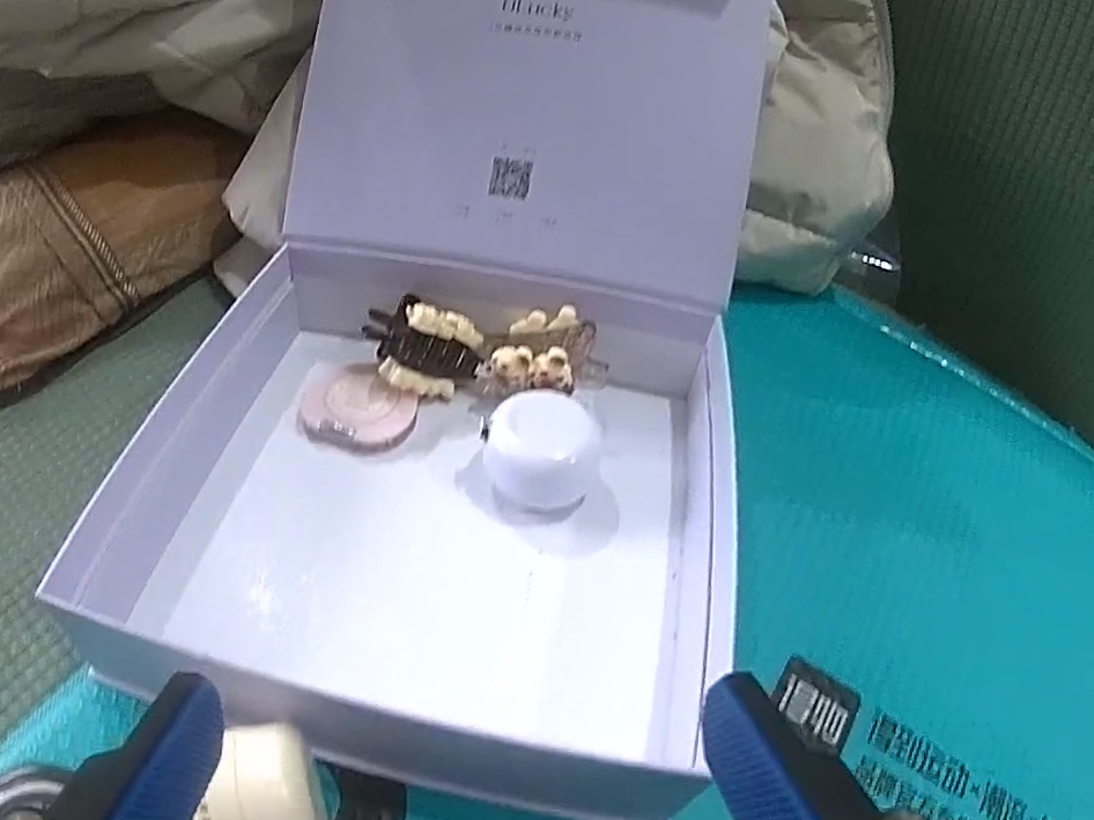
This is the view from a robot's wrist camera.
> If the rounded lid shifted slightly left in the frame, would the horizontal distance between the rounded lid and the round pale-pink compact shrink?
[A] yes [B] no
[A] yes
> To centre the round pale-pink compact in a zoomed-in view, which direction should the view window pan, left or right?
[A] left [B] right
[A] left
